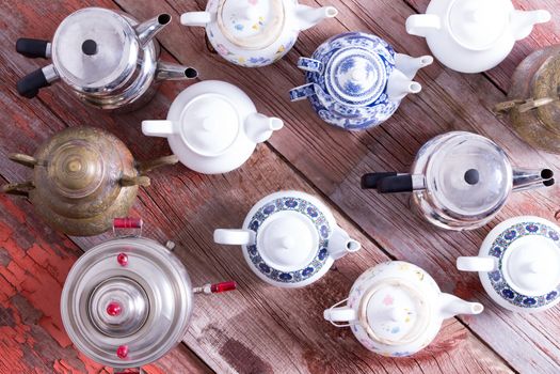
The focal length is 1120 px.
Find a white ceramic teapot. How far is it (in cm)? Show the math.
Pixel: (397, 308)
Endpoints: (324, 312), (482, 306)
Span in pixels = sqrt((482 - 324)^2 + (312 - 306)^2) = 158 px
Physical span ≈ 23.9 cm
Depth = focal length * physical span / span in pixels = 1120 * 23.9 / 158 = 169.4 cm
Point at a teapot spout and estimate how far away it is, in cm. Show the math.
Pixel: (314, 15)
Endpoints: (298, 18), (337, 11)
Span in pixels = sqrt((337 - 298)^2 + (18 - 11)^2) = 40 px
Physical span ≈ 6.1 cm
Depth = focal length * physical span / span in pixels = 1120 * 6.1 / 40 = 170.8 cm
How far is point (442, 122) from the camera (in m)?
1.82
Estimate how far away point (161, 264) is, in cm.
167.3
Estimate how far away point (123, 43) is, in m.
1.63
